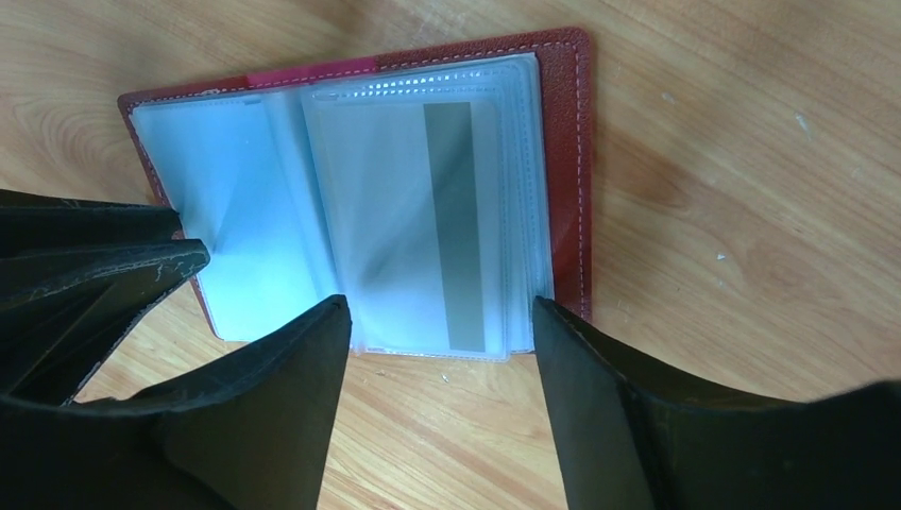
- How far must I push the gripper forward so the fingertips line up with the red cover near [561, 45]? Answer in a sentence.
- The approach-axis offset between the TCP and the red cover near [561, 45] is 3.6 centimeters.
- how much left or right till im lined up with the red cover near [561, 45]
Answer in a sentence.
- For the fingers to line up with the red cover near [561, 45], the hand should shift 3.6 centimeters right.
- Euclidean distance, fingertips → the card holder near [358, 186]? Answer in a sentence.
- Measured at the fingertips, my distance to the card holder near [358, 186] is 4.5 centimeters.
